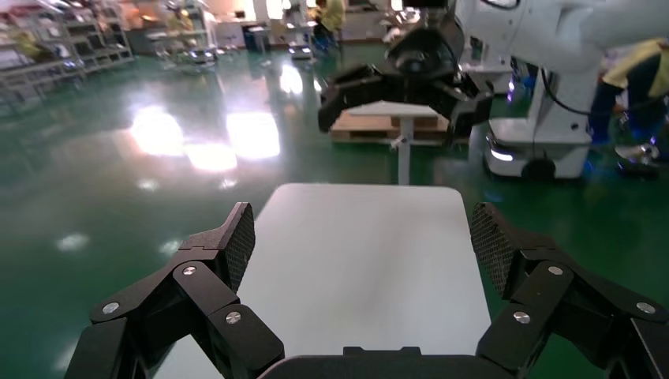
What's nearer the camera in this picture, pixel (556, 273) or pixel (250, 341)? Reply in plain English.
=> Out of pixel (556, 273) and pixel (250, 341), closest to the camera is pixel (250, 341).
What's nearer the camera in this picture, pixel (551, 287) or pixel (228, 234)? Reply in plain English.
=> Out of pixel (551, 287) and pixel (228, 234), closest to the camera is pixel (551, 287).
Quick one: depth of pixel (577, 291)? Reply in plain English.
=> The z-distance from the camera to pixel (577, 291) is 10.4 centimetres.
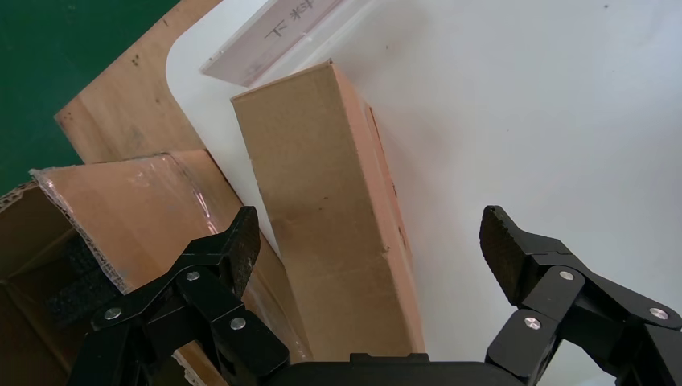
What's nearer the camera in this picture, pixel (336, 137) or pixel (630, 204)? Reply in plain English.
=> Out of pixel (336, 137) and pixel (630, 204), closest to the camera is pixel (336, 137).
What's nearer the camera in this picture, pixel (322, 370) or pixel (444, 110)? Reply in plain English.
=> Out of pixel (322, 370) and pixel (444, 110), closest to the camera is pixel (322, 370).
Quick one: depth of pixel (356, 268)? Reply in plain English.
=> The z-distance from the camera to pixel (356, 268) is 15.9 centimetres.
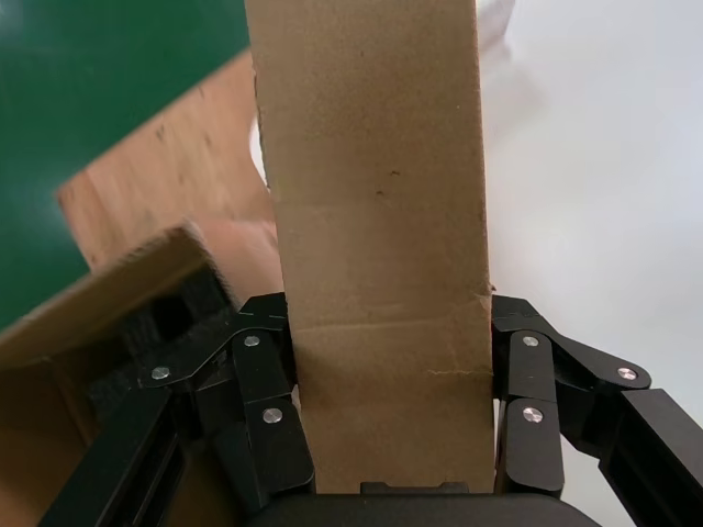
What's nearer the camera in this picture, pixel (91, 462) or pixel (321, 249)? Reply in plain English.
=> Out of pixel (91, 462) and pixel (321, 249), closest to the camera is pixel (91, 462).
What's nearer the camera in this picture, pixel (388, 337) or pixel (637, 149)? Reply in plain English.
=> Out of pixel (388, 337) and pixel (637, 149), closest to the camera is pixel (388, 337).
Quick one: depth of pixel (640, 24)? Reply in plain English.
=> The z-distance from the camera to pixel (640, 24) is 43.4 centimetres.
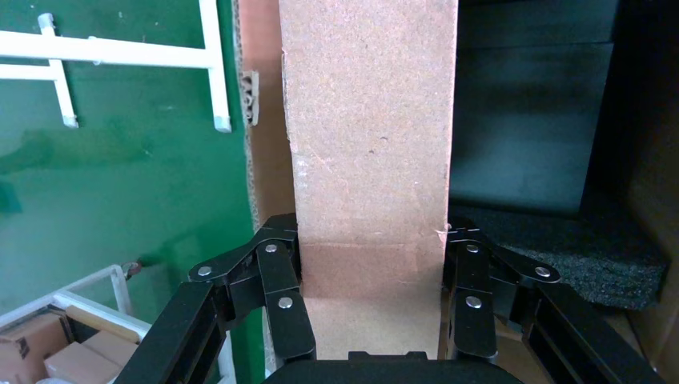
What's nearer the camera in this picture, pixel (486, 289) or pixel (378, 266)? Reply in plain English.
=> Out of pixel (486, 289) and pixel (378, 266), closest to the camera is pixel (486, 289).
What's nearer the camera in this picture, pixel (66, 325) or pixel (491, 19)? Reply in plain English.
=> Out of pixel (66, 325) and pixel (491, 19), closest to the camera is pixel (491, 19).
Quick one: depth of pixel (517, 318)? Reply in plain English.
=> The z-distance from the camera to pixel (517, 318) is 11.6 centimetres.
